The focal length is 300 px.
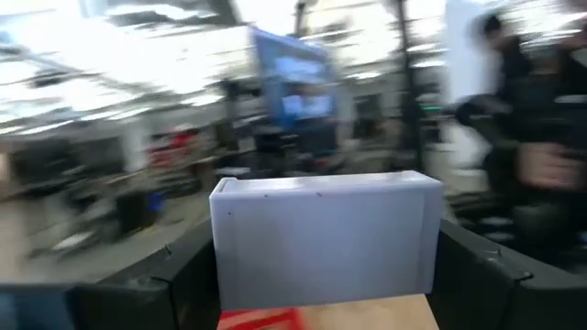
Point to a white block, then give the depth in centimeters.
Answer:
(326, 240), 7.8 centimeters

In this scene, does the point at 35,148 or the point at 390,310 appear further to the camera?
the point at 35,148

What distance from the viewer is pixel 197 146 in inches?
169.41

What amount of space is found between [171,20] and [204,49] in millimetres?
525

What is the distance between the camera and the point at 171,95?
408.9 cm

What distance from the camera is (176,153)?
4239 millimetres

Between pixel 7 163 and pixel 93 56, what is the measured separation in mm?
1597

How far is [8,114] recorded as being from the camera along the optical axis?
3.63m

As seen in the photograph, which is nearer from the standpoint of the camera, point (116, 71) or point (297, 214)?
point (297, 214)

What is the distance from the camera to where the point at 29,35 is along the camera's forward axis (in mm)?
3506

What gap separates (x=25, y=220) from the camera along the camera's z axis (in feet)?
11.02

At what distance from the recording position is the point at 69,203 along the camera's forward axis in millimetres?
3597

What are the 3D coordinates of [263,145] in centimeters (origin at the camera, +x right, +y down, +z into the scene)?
(-6.5, -4.5, 59.3)

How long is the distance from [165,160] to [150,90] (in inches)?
38.66

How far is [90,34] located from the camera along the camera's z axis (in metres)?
3.70

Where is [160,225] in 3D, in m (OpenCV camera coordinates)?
(-1.798, 0.757, 3.907)

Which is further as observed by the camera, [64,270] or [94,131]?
[94,131]

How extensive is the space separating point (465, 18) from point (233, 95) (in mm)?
2317
